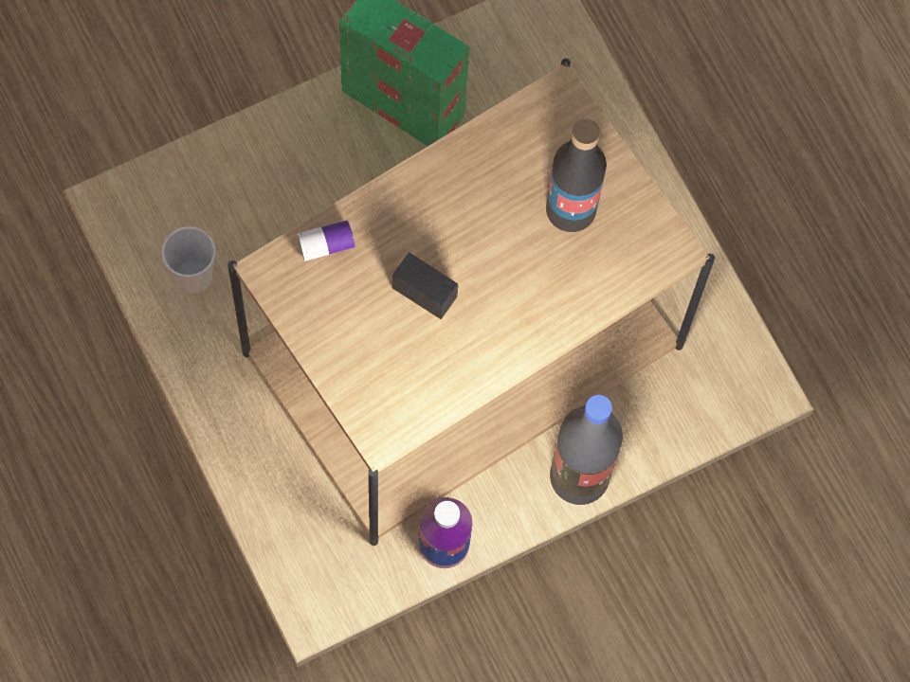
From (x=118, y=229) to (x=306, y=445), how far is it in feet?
1.257

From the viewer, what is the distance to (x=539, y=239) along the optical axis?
2981 mm

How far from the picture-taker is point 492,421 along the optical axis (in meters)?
3.237

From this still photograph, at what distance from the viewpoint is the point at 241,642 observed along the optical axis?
3793 mm

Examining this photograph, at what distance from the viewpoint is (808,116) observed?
4.087 m

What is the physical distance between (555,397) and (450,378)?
0.353 meters

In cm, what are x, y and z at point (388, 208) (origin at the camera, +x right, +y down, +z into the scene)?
(-7.8, -15.5, 298.7)

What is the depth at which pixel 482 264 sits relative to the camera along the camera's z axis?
2.969 metres

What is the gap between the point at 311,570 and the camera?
3.188 metres

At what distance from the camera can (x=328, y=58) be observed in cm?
409.6

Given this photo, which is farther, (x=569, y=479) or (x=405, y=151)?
(x=405, y=151)

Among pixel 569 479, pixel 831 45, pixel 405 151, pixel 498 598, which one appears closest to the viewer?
pixel 569 479

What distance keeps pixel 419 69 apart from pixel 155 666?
43.23 inches

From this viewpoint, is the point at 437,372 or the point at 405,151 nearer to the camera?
the point at 437,372

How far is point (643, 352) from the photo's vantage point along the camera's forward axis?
3.271 metres

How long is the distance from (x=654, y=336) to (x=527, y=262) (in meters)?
0.363

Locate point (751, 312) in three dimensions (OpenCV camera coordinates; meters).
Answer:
(0.385, -0.038, 3.311)
